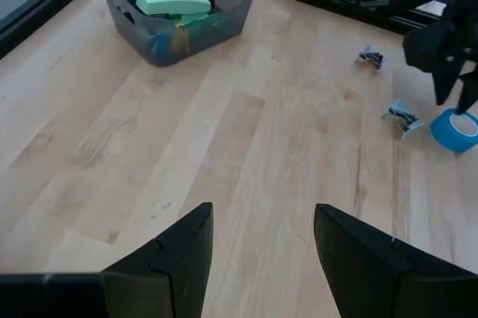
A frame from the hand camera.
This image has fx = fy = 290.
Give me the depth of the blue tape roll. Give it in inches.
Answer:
Roughly 15.5 in
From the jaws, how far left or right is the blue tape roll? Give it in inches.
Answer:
Right 11.8 in
